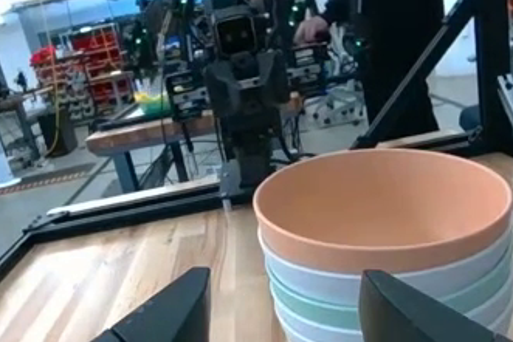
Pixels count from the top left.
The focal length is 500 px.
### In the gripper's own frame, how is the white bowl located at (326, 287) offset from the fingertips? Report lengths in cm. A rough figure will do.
right 3; down 7; forward 14

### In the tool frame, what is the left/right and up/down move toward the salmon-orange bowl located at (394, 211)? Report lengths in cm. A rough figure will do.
right 9; down 7

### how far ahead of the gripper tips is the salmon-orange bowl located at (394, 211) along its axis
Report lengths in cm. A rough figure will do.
24

